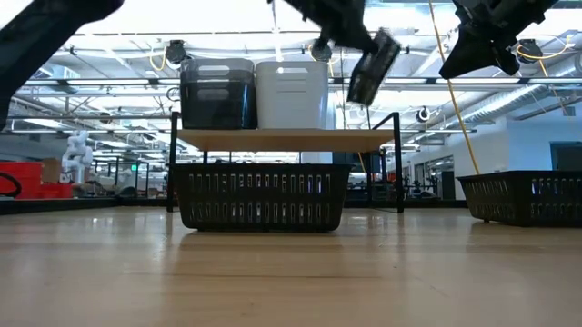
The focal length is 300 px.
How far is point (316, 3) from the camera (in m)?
0.490
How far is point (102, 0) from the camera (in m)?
0.433
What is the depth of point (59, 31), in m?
0.413
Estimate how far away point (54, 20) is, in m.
0.397
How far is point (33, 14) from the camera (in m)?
0.392
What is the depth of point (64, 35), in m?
0.424
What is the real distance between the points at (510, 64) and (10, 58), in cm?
72.8
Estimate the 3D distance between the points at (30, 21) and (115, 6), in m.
0.114
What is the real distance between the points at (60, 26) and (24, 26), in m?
0.039
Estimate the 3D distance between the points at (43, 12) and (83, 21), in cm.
4.8
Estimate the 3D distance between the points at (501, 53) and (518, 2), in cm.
8.1
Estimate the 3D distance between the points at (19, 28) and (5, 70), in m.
0.058
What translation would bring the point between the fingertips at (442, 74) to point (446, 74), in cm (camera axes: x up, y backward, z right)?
-0.2, 0.2, 0.7
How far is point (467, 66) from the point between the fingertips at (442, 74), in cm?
3.8
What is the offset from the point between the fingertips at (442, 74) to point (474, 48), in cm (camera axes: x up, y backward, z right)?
2.3, 5.2, 2.2
